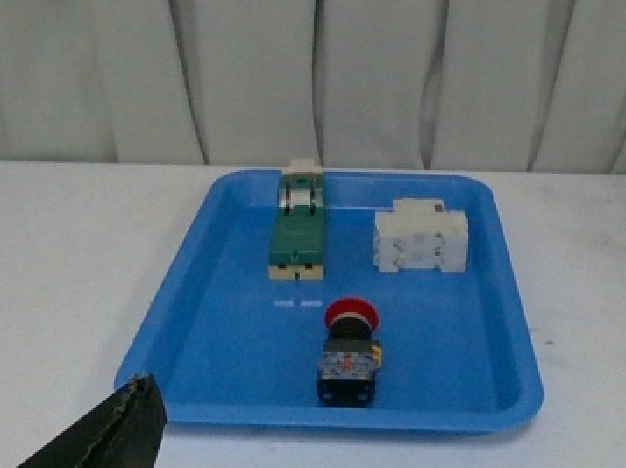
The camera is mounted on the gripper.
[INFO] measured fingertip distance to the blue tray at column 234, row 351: 0.419 m
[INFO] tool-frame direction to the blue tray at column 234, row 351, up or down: down
